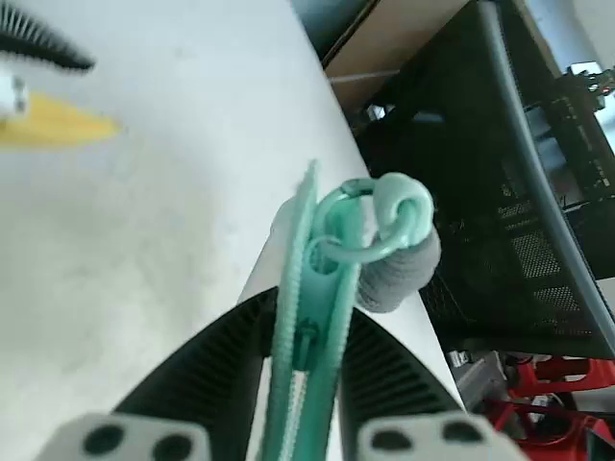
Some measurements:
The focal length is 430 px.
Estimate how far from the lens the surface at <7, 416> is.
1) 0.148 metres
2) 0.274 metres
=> 2
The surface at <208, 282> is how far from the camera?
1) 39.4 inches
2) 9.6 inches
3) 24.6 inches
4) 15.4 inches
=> 4
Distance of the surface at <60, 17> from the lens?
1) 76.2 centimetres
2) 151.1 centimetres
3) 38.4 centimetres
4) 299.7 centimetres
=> 3
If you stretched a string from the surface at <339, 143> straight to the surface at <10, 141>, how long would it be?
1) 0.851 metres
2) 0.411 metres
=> 2
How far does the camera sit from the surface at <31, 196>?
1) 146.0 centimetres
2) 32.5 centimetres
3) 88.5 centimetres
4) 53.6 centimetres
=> 2
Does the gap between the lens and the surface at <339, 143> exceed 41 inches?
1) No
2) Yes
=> 1
